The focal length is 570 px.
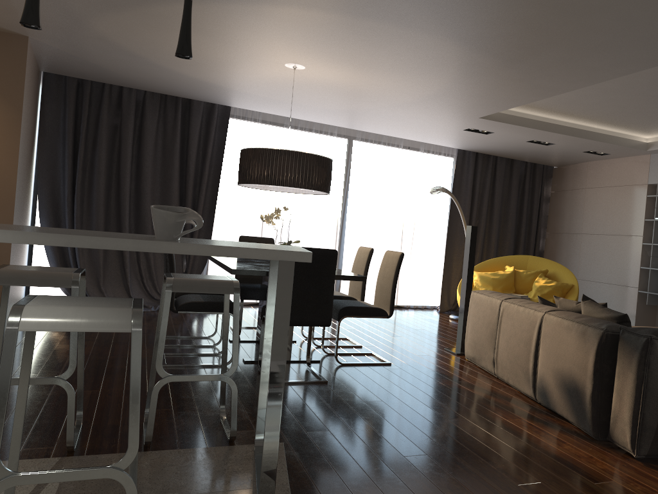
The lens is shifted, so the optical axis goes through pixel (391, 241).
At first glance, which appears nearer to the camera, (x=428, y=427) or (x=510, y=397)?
(x=428, y=427)

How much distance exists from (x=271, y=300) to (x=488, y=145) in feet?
19.1

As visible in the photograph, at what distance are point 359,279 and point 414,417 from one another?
130 cm

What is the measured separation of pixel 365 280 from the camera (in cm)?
445

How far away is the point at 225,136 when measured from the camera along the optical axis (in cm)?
712

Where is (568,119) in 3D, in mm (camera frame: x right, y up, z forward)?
(2146, 1468, 6842)

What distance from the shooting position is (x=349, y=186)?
8229 millimetres

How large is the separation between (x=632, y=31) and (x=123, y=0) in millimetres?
3326

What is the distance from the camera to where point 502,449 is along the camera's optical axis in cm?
304

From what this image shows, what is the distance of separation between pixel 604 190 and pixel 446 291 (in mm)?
2755

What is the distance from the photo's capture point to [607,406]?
331 cm

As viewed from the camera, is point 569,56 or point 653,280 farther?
point 653,280

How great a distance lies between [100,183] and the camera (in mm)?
6401

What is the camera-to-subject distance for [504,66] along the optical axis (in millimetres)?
4446

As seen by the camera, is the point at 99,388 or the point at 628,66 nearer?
the point at 99,388

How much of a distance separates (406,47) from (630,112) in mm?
3223

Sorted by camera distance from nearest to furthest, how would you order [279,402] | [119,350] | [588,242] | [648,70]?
[279,402] < [119,350] < [648,70] < [588,242]

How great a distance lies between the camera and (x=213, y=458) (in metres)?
2.59

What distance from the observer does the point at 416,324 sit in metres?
7.25

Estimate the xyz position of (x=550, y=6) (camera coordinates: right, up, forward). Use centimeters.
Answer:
(93, 136, 328)

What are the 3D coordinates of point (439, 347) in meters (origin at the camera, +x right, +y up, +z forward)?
(0.49, -1.09, 5.81)

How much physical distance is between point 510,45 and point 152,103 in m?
4.57

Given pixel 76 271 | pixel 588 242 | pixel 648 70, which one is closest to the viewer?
pixel 76 271
